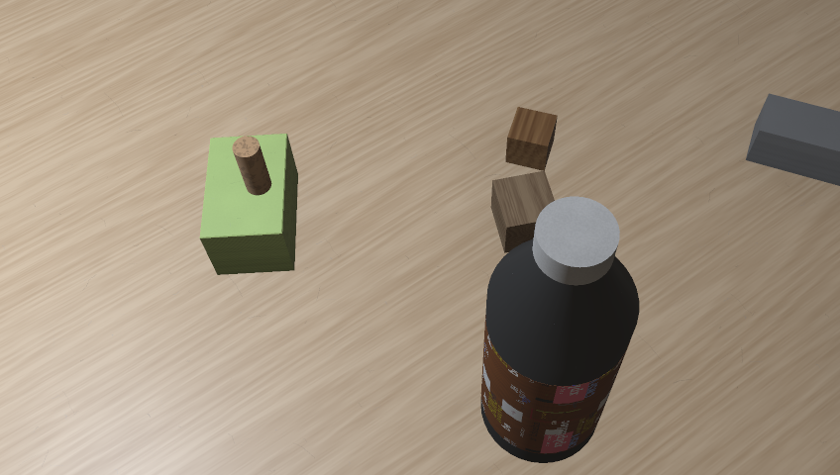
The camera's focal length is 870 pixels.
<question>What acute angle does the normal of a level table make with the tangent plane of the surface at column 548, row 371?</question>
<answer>1°.</answer>
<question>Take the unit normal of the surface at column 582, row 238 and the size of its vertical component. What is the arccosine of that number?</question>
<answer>0°.</answer>
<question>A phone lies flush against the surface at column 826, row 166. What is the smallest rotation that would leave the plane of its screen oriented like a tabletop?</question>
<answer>90°.</answer>
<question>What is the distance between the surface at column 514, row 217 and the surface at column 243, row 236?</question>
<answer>0.15 meters.</answer>
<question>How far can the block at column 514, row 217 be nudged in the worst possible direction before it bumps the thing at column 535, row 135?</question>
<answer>0.02 meters.</answer>
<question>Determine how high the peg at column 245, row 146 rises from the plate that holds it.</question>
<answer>0.03 meters.</answer>
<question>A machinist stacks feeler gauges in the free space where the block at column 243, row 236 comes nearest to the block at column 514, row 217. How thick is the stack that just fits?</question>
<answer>0.12 meters.</answer>
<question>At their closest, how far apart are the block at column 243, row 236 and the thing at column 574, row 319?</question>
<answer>0.13 meters.</answer>
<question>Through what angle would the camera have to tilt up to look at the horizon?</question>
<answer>58°.</answer>
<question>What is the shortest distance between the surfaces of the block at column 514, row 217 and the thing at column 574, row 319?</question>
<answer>0.06 meters.</answer>
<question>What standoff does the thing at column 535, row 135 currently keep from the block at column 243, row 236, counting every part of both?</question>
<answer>0.13 meters.</answer>
